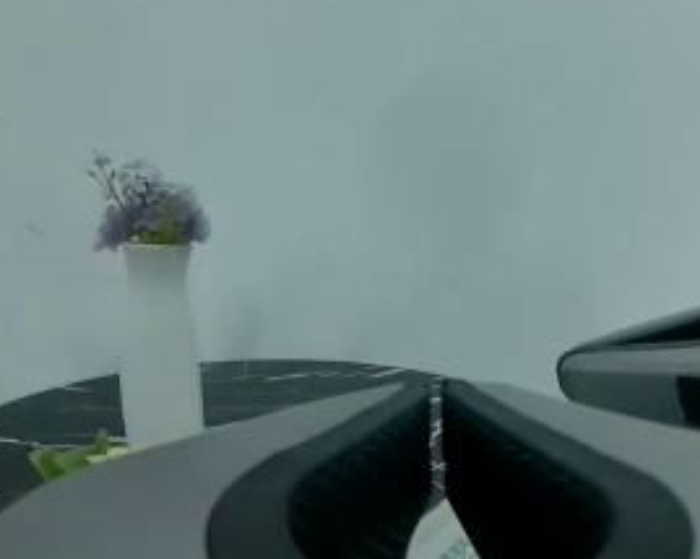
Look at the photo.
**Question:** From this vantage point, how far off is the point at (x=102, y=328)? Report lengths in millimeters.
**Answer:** 648 millimeters

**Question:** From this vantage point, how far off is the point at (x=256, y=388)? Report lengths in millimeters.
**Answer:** 652 millimeters

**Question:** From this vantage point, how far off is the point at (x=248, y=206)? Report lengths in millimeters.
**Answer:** 835 millimeters

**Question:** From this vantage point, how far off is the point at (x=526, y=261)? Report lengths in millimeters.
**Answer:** 646 millimeters

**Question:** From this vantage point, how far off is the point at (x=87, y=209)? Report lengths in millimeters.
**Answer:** 591 millimeters

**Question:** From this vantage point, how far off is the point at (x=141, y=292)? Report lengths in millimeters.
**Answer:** 422 millimeters

